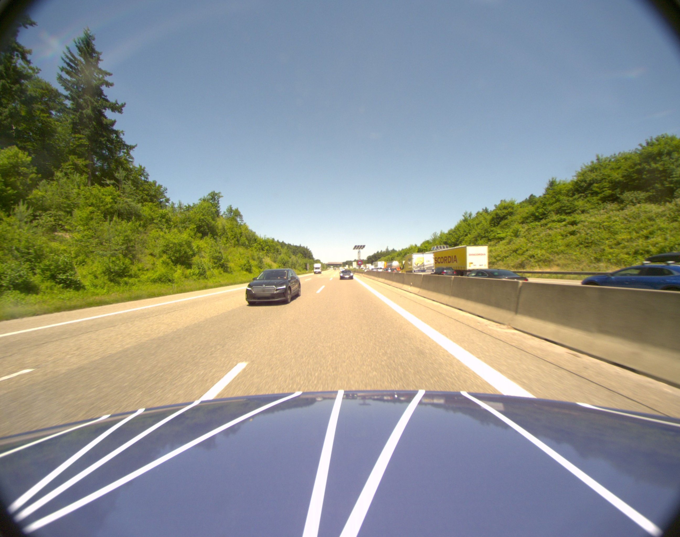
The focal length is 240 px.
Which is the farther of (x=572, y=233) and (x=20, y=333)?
(x=572, y=233)

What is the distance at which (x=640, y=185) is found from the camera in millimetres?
27688

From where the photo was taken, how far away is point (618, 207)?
2830 cm

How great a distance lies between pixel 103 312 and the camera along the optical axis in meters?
10.6

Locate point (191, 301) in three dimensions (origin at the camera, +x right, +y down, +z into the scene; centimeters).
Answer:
(-862, 173, 1370)

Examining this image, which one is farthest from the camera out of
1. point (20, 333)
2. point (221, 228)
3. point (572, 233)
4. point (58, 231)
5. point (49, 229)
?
point (221, 228)

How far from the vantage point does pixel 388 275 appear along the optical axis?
21.8 m

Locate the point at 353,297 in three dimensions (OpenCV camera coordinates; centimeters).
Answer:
(66, 144, 1303)

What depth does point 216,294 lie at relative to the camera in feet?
57.2

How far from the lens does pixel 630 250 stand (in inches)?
850

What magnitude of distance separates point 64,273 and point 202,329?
14169mm

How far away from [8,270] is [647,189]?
5440 cm

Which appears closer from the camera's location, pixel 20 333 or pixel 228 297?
pixel 20 333

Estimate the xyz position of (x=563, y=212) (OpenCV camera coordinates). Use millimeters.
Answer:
(33216, -8716, 35739)

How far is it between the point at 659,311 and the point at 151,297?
799 inches

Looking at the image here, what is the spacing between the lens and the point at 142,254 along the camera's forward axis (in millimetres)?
21050

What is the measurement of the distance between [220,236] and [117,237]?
33731mm

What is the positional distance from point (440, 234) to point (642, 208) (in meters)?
54.0

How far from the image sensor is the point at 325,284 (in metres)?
24.0

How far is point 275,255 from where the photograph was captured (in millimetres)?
75591

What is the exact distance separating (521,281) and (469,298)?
5298 millimetres

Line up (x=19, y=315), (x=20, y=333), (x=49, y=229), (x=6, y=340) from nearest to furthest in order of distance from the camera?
(x=6, y=340) → (x=20, y=333) → (x=19, y=315) → (x=49, y=229)

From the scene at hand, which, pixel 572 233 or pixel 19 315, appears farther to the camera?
pixel 572 233
